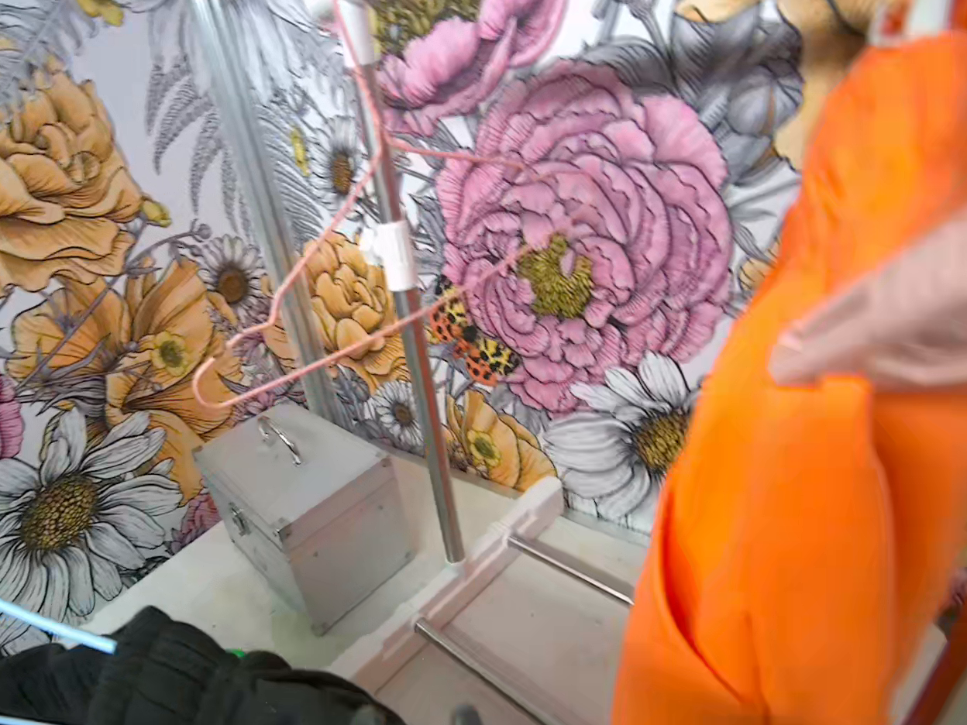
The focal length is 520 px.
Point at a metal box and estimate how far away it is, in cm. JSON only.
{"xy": [303, 487], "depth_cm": 58.7}
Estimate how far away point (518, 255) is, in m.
0.611
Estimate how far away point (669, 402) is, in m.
0.576
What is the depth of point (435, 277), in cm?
70.8
